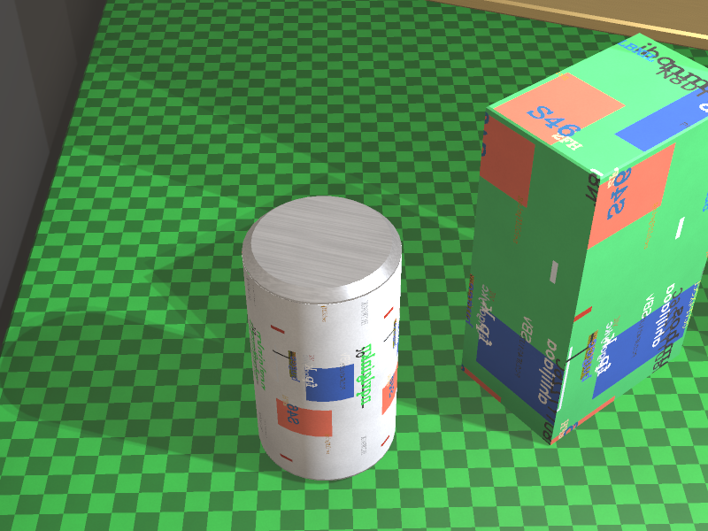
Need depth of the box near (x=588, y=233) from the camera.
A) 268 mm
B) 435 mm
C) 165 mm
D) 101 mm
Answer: B) 435 mm
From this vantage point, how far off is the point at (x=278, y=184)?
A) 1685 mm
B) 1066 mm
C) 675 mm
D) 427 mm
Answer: C) 675 mm
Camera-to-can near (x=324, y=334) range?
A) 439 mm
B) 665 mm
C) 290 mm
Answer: A) 439 mm
